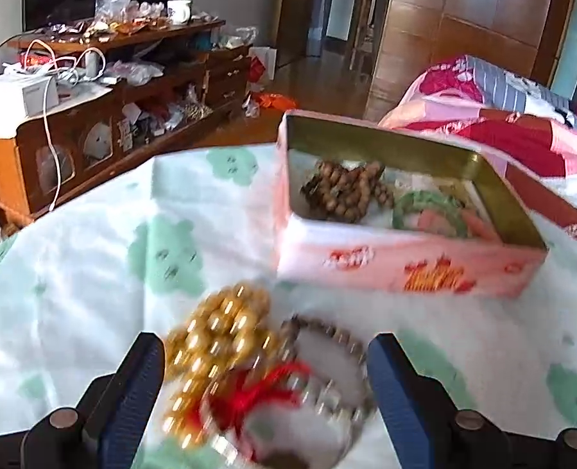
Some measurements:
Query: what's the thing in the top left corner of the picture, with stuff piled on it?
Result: It's a piece of brown wooden furniture with cluttered shelves.
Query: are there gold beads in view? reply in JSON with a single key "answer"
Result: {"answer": "yes"}
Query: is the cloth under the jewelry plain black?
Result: No, the cloth is white with pale green patches.
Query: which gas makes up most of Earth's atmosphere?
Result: Nitrogen makes up most of it, at about 78 percent.
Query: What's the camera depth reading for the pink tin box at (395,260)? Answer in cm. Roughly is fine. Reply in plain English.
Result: The pink tin box at (395,260) appears at a camera distance of 24 cm.
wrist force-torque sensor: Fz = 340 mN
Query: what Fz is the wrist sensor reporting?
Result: The wrist sensor reports an Fz of 340 mN.
